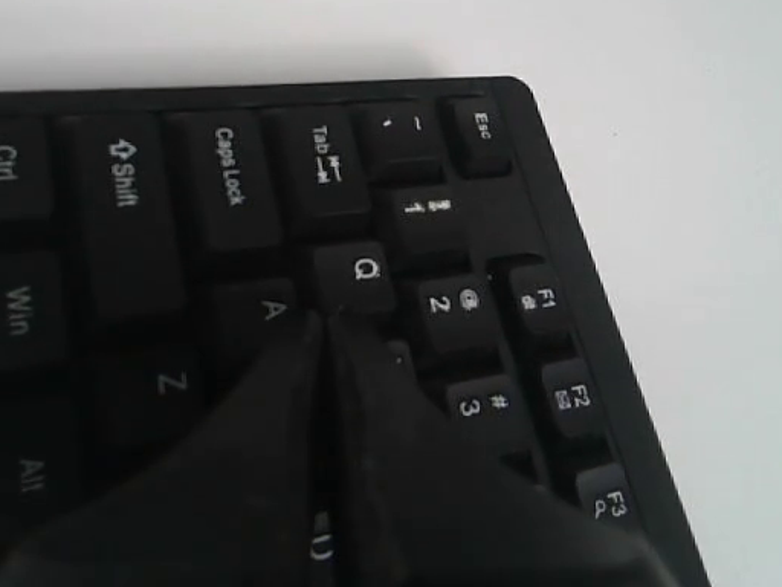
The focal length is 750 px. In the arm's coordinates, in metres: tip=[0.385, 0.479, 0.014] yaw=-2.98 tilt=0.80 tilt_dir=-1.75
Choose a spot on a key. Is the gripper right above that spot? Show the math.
Key: pixel (271, 311)
Where the gripper would land: (272, 419)
Error right in the image ≈ -0.008 m
Error up in the image ≈ 0.015 m
Image right, in the arm's axes = (cos(yaw), sin(yaw)) = (cos(-2.98), sin(-2.98)) = (-0.987, -0.161)
Image up, in the arm's axes = (-sin(yaw), cos(yaw)) = (0.161, -0.987)
Move = error right * image right + error up * image up = -0.008 * (-0.987, -0.161) + 0.015 * (0.161, -0.987) = (0.010, -0.014) m
Target = tip + move = (0.385, 0.479) + (0.010, -0.014) = (0.395, 0.465) m
Length of the move = sqrt(0.010^2 + (-0.014)^2) = 0.017 m
Lined up (within 0.02 m)? 0.017 < 0.02, so yes
